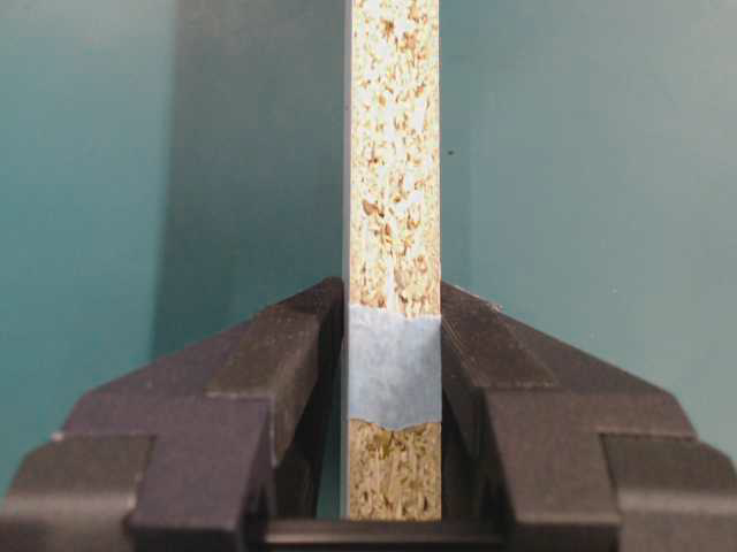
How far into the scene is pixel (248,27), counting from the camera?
17.7 cm.
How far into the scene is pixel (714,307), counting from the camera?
16.3 cm.
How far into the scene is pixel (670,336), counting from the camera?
16.7 cm.
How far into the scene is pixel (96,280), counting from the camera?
16.8 cm.
